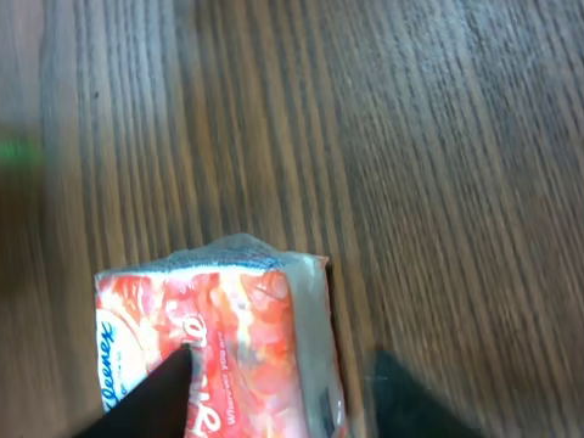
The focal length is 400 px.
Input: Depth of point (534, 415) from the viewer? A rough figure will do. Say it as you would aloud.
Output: ten centimetres
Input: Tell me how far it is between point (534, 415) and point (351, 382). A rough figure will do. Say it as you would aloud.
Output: five centimetres
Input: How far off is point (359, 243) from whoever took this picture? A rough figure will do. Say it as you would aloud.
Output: eleven centimetres
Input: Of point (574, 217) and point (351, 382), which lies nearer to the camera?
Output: point (574, 217)
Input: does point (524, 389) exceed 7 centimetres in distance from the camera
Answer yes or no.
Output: yes
